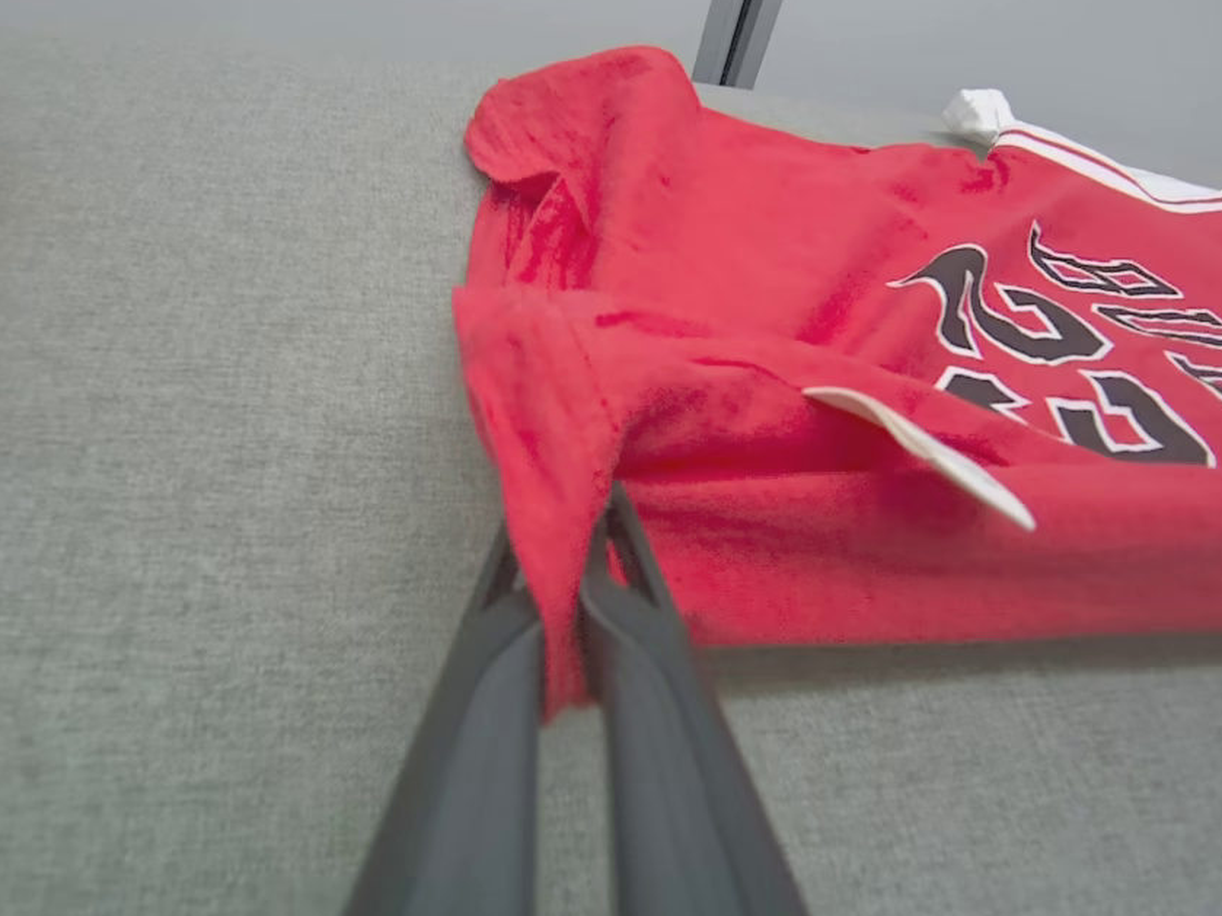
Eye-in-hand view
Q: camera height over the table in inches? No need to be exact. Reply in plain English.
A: The lens's height over the table is 5 inches.
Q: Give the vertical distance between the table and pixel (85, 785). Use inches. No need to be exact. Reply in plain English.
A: Pixel (85, 785) is 0 inches above the table.
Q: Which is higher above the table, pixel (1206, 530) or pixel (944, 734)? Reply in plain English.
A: The one that's higher is pixel (1206, 530).
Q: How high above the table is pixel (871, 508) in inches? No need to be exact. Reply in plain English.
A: Pixel (871, 508) is 1 inch above the table.
